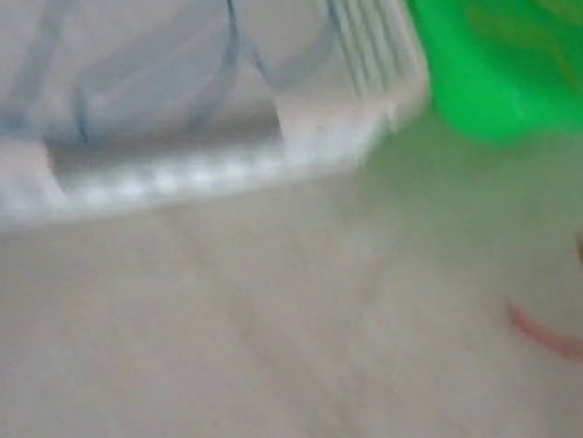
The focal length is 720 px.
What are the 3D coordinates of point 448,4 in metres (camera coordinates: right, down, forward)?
(0.062, -0.084, 0.282)

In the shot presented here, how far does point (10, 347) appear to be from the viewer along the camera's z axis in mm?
308

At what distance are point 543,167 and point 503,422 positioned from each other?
138 millimetres

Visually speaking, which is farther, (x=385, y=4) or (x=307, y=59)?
(x=307, y=59)

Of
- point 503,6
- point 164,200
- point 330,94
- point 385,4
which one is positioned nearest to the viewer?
point 385,4

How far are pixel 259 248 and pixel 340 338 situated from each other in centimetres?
5.6

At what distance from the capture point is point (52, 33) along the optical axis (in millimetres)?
357

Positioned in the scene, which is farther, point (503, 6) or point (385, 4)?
point (503, 6)

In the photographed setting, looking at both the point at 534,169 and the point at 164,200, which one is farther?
the point at 534,169

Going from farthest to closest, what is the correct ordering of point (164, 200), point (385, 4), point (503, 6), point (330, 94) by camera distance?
point (503, 6) → point (330, 94) → point (164, 200) → point (385, 4)

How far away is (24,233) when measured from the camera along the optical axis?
1.067 feet

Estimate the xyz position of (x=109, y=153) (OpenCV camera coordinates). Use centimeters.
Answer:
(-6.1, -2.2, 25.5)

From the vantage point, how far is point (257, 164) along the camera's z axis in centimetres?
31.9

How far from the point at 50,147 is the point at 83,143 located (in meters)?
0.010

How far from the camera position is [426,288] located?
1.120 feet

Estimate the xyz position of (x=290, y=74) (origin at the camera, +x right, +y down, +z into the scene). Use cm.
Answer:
(0.0, -7.2, 36.6)

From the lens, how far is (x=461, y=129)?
36.4 cm

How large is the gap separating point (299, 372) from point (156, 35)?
0.177 m

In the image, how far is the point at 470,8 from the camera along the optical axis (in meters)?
0.397

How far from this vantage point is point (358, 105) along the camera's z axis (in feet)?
0.910

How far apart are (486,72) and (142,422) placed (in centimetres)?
19.9

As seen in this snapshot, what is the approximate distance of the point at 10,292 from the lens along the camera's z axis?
31.5 centimetres

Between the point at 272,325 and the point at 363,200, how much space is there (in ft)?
0.253
